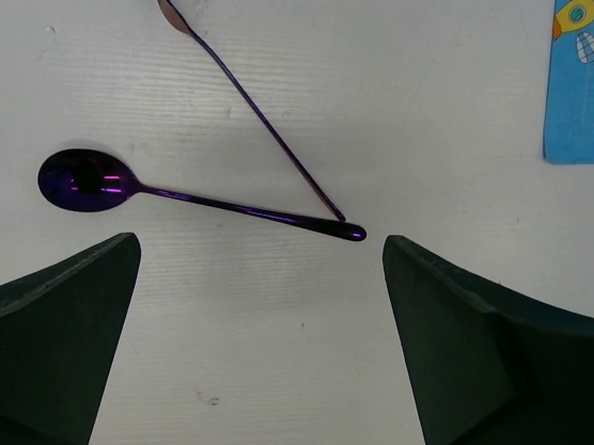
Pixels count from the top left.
From the wrist camera's view, on which side of the gripper, right or left, could another object sit without sharing the spoon at [80, 180]'s side?
A. left
B. right
Answer: B
Suppose the spoon at [80, 180] was the goal and the gripper had been traveling to the left as the camera sees it. Has it overshot or stopped short?
A. overshot
B. stopped short
Answer: B
